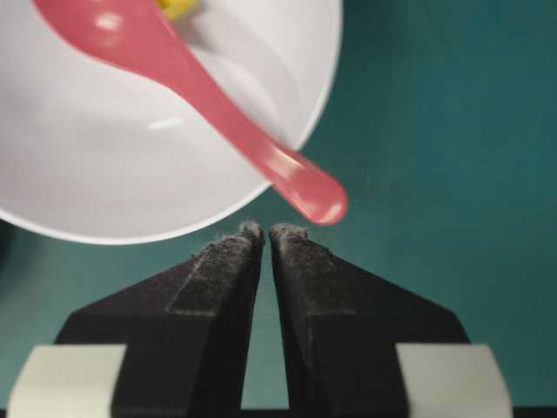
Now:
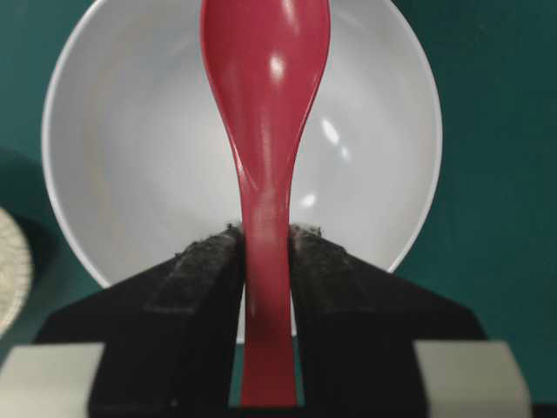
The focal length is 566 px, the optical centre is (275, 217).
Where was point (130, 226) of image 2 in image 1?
[43, 160]
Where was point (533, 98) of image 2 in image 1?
out of view
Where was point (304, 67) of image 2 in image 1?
out of view
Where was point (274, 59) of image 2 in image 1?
out of view
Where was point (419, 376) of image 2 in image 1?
on the gripper
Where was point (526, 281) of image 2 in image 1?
[554, 58]
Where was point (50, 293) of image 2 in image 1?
[32, 253]
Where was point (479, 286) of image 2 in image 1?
[494, 86]
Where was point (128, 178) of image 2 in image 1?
[23, 111]
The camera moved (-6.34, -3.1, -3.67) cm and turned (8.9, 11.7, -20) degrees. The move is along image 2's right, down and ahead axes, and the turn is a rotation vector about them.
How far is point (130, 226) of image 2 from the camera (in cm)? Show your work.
Same point in image 1: (43, 160)
Lens distortion: small
Without the rotation = (43, 160) rotated by (-8.9, -11.7, 20) degrees = (-77, 141)
Shift in x = -77 − 130 = -207 px
Pixels from centre = -77 − 275 = -352 px
Depth = (focal length × move right − pixels from centre × move ahead) ÷ shift = (566 × (-6.34) − (-352) × (-3.67)) ÷ (-207) = (-3588.44 − 1291.84) ÷ (-207) = -4880.28 ÷ (-207) = 23.6 cm
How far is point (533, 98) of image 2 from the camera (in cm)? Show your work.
Same point in image 1: out of view, so can't triangulate
Estimated depth ≈ 32.3 cm
